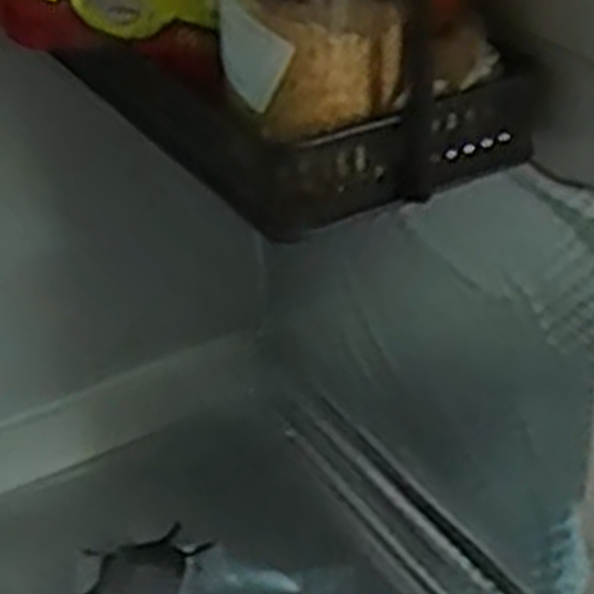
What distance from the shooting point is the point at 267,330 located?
3.287 feet

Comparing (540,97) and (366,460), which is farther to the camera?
(366,460)

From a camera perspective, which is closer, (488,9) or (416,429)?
(488,9)

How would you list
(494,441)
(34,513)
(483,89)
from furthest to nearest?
(34,513), (494,441), (483,89)

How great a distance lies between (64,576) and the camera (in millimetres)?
861

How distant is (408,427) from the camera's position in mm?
846

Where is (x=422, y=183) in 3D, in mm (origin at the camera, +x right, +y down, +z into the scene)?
(60, -54, 566)

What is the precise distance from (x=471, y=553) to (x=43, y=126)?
43.9 centimetres

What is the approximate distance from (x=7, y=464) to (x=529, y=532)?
43.0 cm

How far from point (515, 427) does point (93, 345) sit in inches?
19.49

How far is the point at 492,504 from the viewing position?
78.1 cm

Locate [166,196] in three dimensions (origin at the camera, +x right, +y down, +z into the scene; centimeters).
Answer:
(-11.1, -8.6, 101.9)

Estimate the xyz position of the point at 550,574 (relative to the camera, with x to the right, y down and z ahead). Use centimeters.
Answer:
(15.7, 17.1, 74.6)

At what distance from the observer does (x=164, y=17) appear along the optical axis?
1.929ft

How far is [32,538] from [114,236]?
257mm

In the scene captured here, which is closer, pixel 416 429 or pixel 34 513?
pixel 416 429

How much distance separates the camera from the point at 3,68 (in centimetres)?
83.1

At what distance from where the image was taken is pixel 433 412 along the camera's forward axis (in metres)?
0.82

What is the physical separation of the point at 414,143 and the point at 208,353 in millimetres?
490

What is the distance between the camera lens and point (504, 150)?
0.58 m

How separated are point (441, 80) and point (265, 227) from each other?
105 mm

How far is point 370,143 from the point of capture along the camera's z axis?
538 millimetres

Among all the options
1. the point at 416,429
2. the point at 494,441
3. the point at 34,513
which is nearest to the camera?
the point at 494,441
